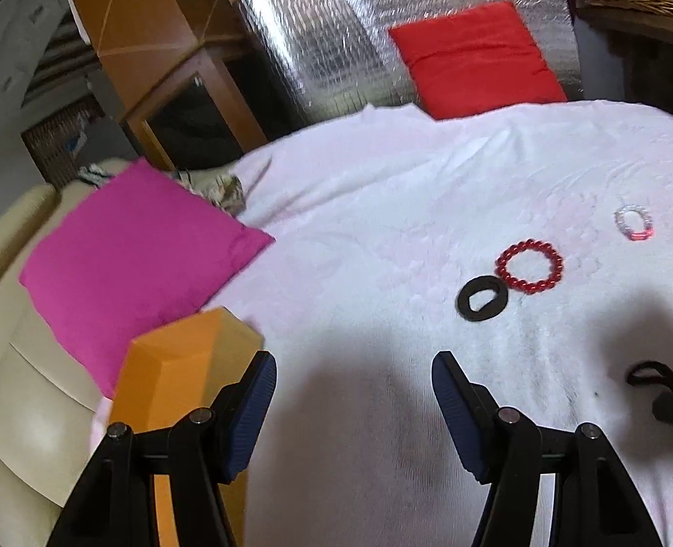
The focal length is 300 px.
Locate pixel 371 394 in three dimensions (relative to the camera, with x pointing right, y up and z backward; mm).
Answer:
(27, -94, -220)

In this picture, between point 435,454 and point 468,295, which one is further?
point 468,295

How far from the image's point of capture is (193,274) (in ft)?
1.380

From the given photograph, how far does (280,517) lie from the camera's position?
0.171 metres

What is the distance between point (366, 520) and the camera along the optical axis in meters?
0.149

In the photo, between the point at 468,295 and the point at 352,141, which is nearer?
the point at 468,295

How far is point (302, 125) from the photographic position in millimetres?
969

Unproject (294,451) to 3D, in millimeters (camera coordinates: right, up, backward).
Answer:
(-35, -141, -210)

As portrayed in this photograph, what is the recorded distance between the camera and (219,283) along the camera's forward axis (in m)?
0.445

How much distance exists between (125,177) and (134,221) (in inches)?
5.76

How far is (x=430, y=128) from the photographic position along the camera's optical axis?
0.503m

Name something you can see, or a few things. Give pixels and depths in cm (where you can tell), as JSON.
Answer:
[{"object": "cream sofa", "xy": [13, 408]}, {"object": "silver foil panel", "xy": [332, 41], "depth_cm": 73.0}, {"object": "red cushion", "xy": [475, 56], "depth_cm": 56.9}, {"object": "pink cushion", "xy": [131, 256], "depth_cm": 38.9}, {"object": "orange box", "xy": [180, 374], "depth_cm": 33.7}]

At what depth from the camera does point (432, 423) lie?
18.2cm

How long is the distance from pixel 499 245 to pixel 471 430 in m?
0.242

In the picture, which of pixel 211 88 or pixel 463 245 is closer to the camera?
pixel 463 245

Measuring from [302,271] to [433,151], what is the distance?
312mm

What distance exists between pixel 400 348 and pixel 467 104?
2.121 feet

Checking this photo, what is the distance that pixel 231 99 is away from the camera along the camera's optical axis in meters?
0.715
